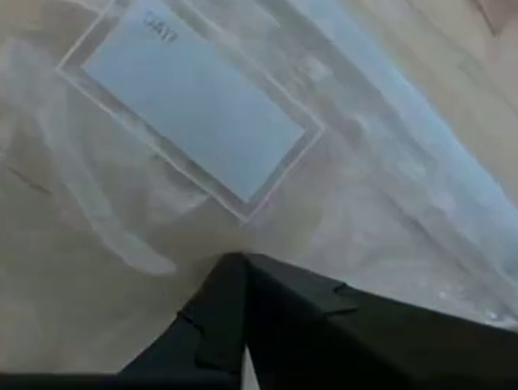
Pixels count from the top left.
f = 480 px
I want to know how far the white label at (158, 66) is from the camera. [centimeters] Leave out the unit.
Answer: 9.3
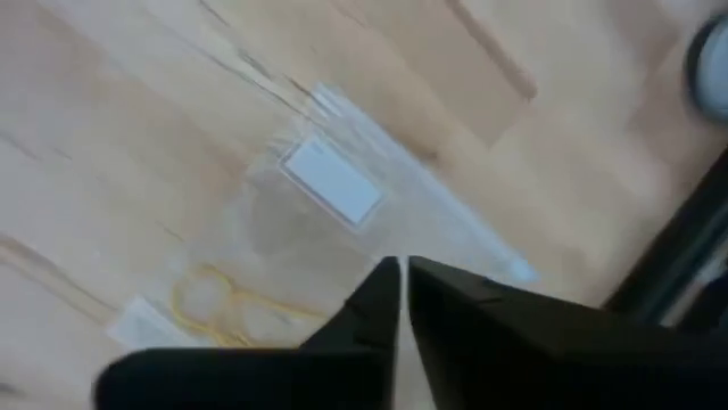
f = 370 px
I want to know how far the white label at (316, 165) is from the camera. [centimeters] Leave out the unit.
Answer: 18.3
